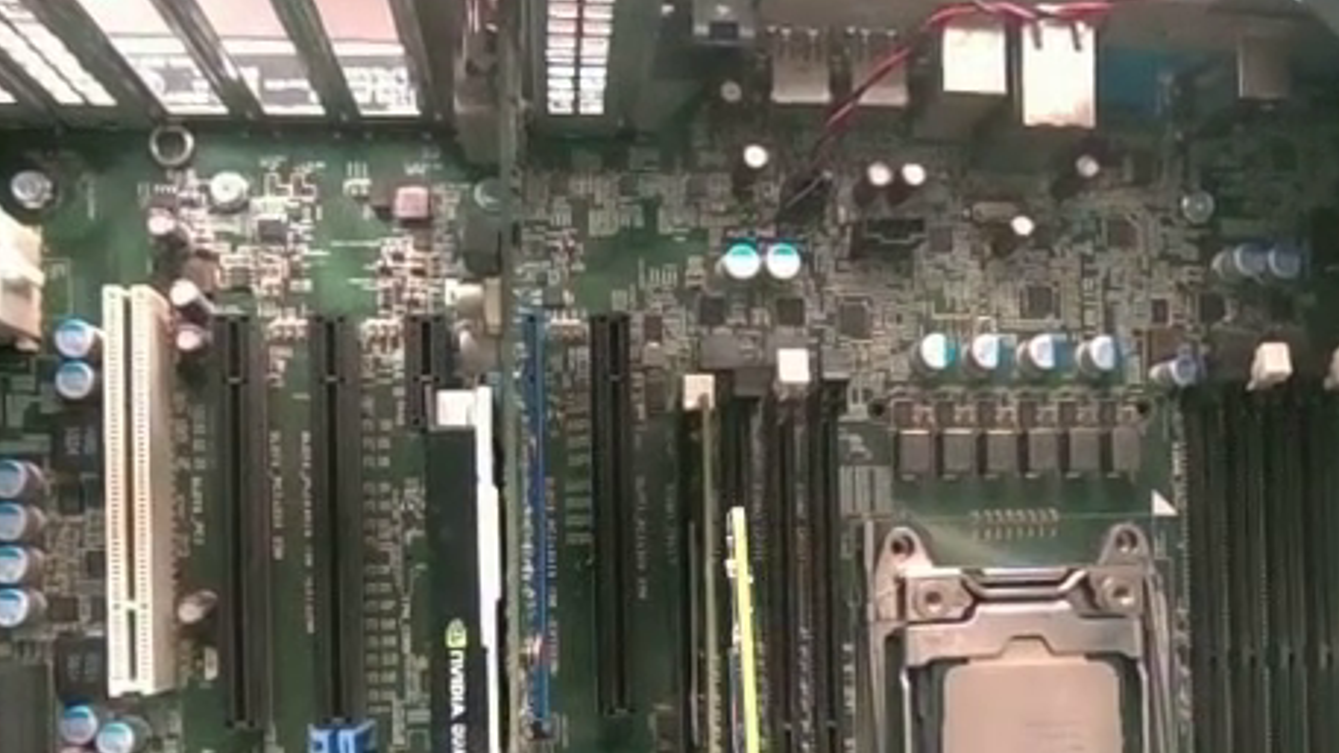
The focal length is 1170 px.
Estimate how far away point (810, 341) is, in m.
0.272
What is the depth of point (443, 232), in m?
0.263
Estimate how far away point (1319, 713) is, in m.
0.283
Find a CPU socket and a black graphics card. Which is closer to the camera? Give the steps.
CPU socket: at (1032, 728), depth: about 27.0 cm
Black graphics card: at (461, 684), depth: about 19.4 cm
Depths: 19.4 < 27.0
Closer to the camera: black graphics card
